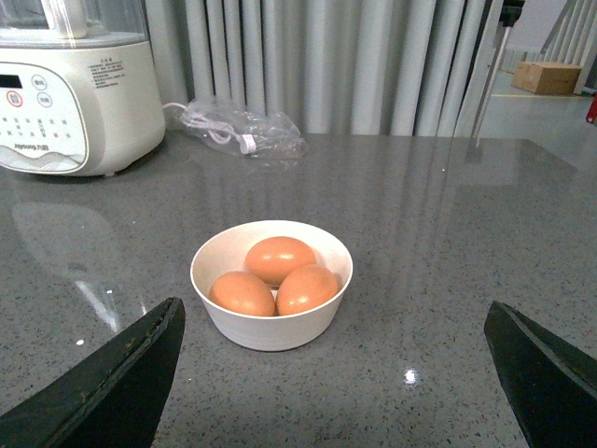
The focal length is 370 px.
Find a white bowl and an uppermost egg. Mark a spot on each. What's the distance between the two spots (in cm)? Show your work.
White bowl: at (220, 256), depth ≈ 30.1 cm
Uppermost egg: at (276, 256), depth ≈ 29.6 cm
Difference in the image plane ≈ 4.6 cm
Depth difference = 30.1 - 29.6 = 0.5 cm
Straight-line distance = sqrt(difference in the image plane^2 + depth difference^2) = sqrt(4.6^2 + 0.5^2) = 4.6 cm
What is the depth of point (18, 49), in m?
0.401
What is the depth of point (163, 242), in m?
0.384
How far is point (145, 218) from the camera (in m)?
0.427
